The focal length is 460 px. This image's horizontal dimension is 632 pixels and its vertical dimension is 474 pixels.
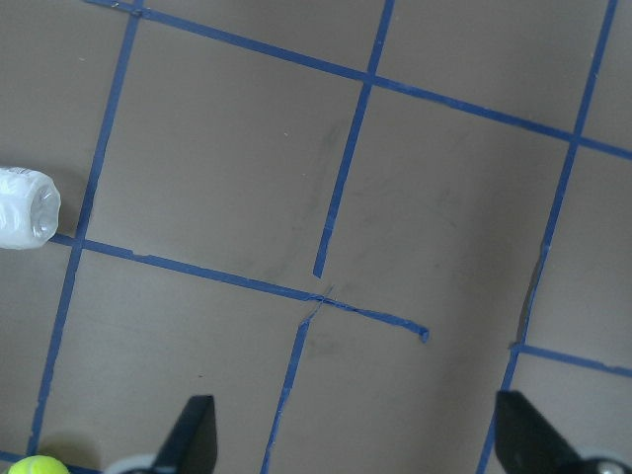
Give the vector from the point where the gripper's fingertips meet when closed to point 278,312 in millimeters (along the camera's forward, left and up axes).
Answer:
(331, 53, -21)

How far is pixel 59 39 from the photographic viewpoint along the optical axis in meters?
0.449

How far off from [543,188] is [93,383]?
526 mm

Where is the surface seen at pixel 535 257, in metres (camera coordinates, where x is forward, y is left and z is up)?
(0.507, -0.242, -0.021)

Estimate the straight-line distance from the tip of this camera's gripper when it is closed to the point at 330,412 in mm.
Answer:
370

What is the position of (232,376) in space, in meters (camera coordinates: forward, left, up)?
(0.494, 0.091, -0.149)

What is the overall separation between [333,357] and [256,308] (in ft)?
0.328

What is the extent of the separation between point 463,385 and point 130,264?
15.16 inches

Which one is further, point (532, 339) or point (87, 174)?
point (532, 339)

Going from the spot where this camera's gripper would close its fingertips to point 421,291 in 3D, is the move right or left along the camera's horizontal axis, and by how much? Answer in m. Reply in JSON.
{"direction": "right", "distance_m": 0.101}

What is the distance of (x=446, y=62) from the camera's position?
480 millimetres

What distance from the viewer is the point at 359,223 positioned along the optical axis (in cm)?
48.8

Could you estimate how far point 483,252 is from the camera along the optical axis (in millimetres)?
502

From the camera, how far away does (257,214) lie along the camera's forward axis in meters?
0.479

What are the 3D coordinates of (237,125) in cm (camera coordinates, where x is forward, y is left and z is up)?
(46.9, 8.2, 11.5)

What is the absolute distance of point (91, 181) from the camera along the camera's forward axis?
0.464 metres

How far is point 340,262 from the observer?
0.491 m

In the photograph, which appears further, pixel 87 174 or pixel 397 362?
pixel 397 362

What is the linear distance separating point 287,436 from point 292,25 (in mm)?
437

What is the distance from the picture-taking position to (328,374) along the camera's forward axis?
502mm

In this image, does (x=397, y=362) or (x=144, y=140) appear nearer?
(x=144, y=140)

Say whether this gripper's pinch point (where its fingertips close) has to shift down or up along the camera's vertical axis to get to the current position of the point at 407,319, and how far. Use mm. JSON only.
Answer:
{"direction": "down", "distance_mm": 31}

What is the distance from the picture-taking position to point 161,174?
46.8 cm

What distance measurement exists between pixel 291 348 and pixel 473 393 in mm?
212

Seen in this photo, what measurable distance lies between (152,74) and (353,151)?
21.6cm
